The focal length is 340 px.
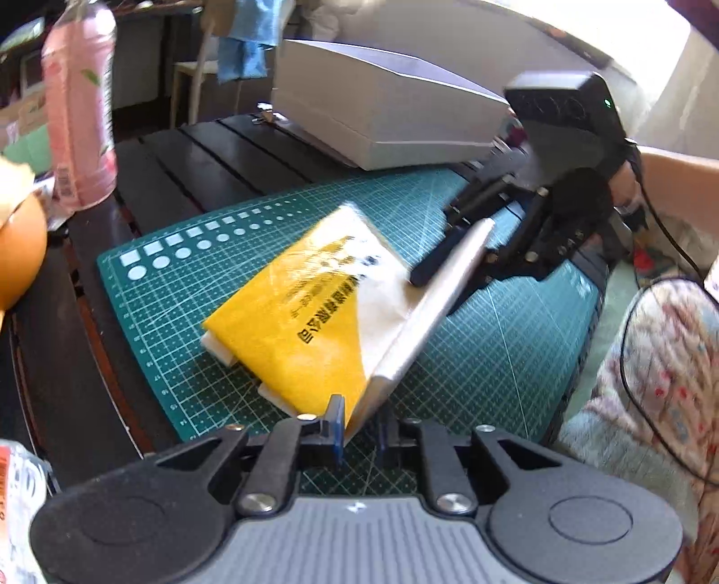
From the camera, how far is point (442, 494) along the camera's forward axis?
6.1 centimetres

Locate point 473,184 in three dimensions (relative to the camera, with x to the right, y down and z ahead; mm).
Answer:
(88, -108, 228)

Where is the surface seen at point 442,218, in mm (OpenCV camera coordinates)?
(90, -114, 334)

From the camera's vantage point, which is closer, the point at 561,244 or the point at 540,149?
the point at 561,244

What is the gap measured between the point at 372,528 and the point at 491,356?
0.202 m

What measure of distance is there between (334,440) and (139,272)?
0.181 metres

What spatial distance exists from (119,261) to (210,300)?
0.083m

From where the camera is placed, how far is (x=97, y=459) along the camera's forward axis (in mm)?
117

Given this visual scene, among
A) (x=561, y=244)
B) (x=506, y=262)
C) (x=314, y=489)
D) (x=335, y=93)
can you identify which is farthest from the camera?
(x=335, y=93)

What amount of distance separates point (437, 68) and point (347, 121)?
0.313m

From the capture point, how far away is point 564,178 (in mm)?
172

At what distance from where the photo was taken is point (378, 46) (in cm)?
104.9

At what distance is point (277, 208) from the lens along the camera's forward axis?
270 mm

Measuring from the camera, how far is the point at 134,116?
1.367m

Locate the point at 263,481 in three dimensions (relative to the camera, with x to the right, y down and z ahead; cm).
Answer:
(-2.1, 3.4, 6.6)

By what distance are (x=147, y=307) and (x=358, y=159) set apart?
0.868 ft

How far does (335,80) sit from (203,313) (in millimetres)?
297

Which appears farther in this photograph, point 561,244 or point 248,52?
point 248,52

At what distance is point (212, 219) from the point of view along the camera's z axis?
240 mm

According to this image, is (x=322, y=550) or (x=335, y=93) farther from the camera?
(x=335, y=93)

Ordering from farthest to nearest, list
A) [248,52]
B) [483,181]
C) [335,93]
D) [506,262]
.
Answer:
[248,52], [335,93], [483,181], [506,262]

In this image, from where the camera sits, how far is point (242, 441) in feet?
0.288

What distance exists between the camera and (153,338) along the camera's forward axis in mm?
165
